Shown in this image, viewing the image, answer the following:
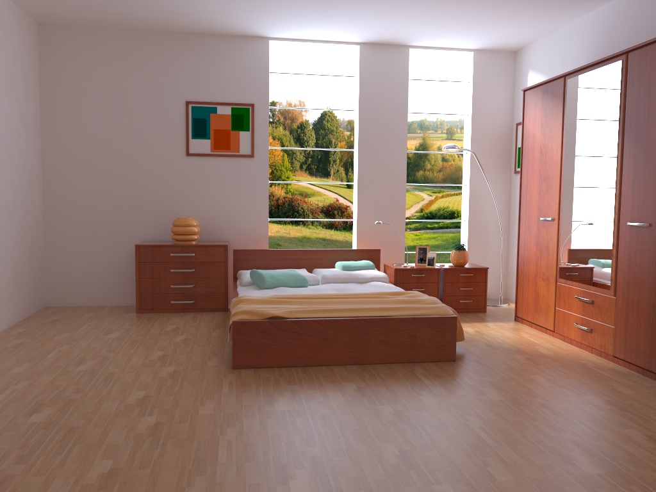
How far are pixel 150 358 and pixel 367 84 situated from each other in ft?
11.3

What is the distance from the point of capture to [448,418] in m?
2.70

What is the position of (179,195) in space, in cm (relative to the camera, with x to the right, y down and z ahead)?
(-143, -48, 546)

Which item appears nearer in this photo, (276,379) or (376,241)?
(276,379)

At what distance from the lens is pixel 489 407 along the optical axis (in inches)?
112

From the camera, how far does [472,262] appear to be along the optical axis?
6001 millimetres

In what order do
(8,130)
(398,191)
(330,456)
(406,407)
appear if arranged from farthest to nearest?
(398,191)
(8,130)
(406,407)
(330,456)

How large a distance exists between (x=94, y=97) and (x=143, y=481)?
4.19 m

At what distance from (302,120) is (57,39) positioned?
129 inches

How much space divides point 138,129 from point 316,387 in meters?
3.38

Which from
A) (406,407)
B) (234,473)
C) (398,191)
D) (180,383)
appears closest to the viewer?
(234,473)

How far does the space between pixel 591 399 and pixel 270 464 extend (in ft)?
5.88

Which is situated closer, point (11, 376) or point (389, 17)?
point (11, 376)

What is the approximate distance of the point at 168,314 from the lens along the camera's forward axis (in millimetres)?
5074

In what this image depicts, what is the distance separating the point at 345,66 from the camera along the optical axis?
7686mm

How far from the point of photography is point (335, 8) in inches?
183

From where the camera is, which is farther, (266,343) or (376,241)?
(376,241)

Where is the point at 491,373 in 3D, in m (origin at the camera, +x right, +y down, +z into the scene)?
(0.98, 0.77, 3.41)

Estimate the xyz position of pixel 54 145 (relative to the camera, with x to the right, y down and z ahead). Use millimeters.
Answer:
(-2523, -932, 5246)

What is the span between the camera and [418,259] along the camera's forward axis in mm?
5329

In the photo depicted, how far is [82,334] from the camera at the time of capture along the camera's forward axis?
4293 mm

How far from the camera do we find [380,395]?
3006mm

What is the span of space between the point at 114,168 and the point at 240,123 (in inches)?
49.6
